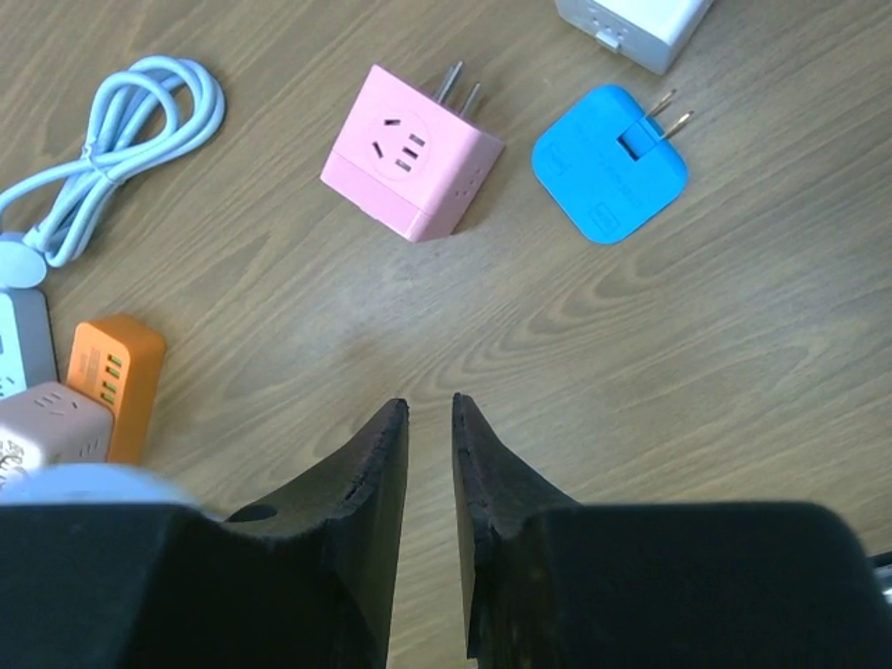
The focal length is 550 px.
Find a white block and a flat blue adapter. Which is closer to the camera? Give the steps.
White block: pixel (634, 25), depth ~ 21.0 cm
Flat blue adapter: pixel (609, 166), depth ~ 26.4 cm
Depths: 21.0 < 26.4
Closer: white block
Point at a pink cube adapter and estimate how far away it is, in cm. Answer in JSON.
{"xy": [411, 155], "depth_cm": 24.6}
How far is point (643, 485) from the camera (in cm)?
31.1
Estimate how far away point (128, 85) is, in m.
0.32
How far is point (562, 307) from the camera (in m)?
0.30
